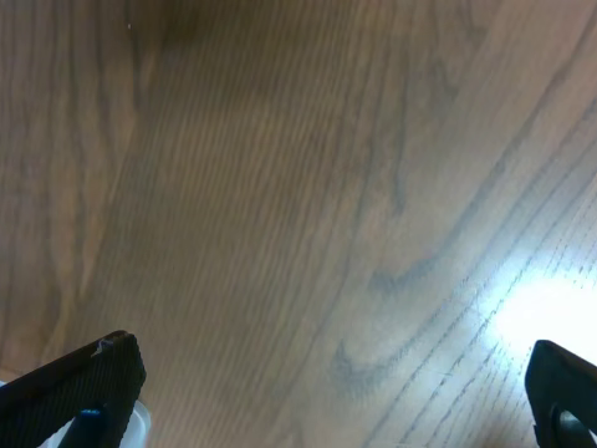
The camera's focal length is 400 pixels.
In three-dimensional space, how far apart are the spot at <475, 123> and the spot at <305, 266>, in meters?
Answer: Roughly 0.139 meters
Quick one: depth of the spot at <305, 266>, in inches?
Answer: Roughly 10.6 inches
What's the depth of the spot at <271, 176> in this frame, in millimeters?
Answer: Roughly 260 millimeters
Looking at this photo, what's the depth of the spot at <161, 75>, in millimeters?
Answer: Roughly 258 millimeters
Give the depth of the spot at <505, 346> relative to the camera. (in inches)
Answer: Roughly 10.1 inches
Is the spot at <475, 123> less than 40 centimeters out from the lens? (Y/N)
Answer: Y
